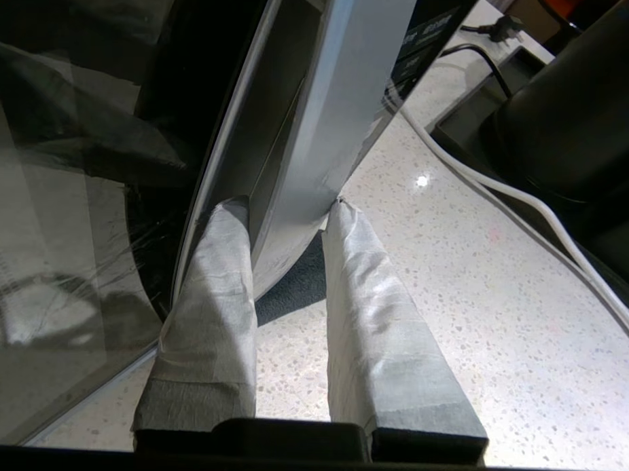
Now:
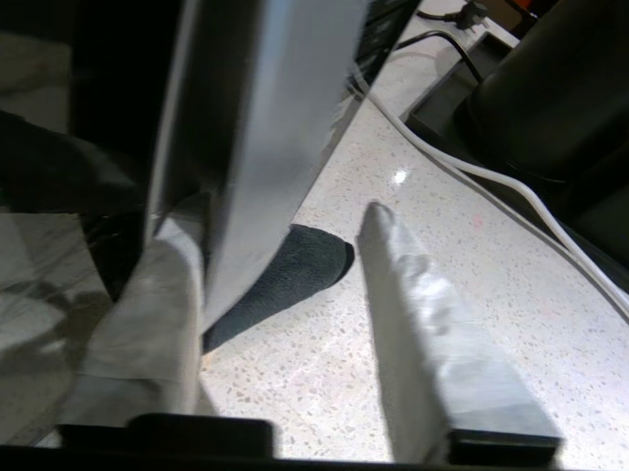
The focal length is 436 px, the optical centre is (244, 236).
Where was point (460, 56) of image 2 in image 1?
[491, 70]
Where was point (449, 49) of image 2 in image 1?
[480, 61]
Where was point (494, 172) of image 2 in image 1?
[514, 189]
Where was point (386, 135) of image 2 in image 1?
[411, 145]
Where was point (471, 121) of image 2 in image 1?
[496, 136]
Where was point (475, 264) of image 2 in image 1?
[488, 277]
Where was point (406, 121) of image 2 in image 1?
[431, 132]
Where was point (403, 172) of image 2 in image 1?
[425, 182]
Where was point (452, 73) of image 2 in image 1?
[481, 87]
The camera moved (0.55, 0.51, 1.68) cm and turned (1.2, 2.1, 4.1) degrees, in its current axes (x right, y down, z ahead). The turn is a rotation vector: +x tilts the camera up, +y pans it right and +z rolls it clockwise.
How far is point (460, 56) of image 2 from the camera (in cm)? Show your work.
Match in image 1: (491, 70)
Lens distortion: small
Without the rotation = (491, 70) rotated by (-1.2, -2.1, -4.1) degrees = (457, 67)
Shift in y = 67 - 56 = 11 px
Pixels from centre = 67 - 236 = -169 px
Depth = (focal length * move down - pixels from centre * move ahead) / shift = (436 * 0.51 - (-169) * 1.68) / 11 = (222.36 - (-283.92)) / 11 = 506.28 / 11 = 46.0 cm
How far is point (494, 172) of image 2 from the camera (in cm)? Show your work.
Match in image 1: (514, 189)
Lens distortion: small
Without the rotation = (514, 189) rotated by (-1.2, -2.1, -4.1) degrees = (488, 181)
Shift in y = 181 - 172 = 9 px, too small to triangulate
Estimated depth ~ 37.4 cm
